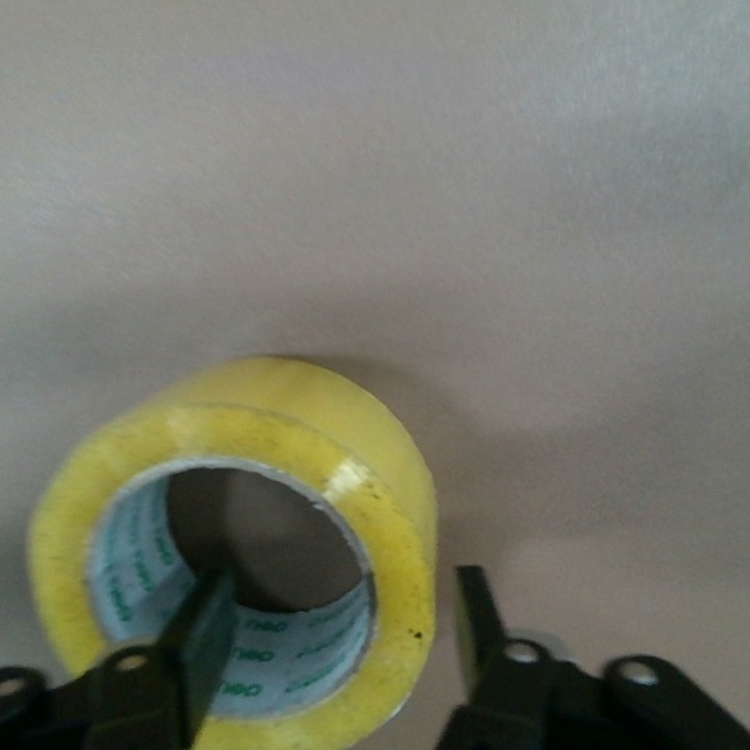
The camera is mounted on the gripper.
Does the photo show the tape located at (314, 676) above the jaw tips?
no
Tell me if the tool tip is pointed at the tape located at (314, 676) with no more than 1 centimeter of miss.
no
